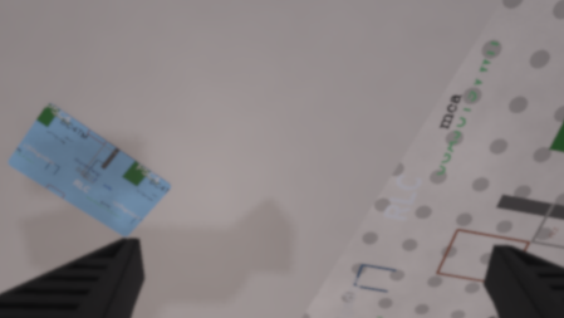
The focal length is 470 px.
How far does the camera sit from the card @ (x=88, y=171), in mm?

283mm

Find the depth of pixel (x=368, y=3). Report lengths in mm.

232mm

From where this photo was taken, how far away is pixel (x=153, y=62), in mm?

249mm

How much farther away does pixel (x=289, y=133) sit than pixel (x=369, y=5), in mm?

37mm

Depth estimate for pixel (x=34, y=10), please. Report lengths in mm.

236mm

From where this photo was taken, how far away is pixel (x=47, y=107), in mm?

262mm

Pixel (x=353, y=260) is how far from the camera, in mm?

318mm

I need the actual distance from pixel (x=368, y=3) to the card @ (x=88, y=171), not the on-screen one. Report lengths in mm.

190mm

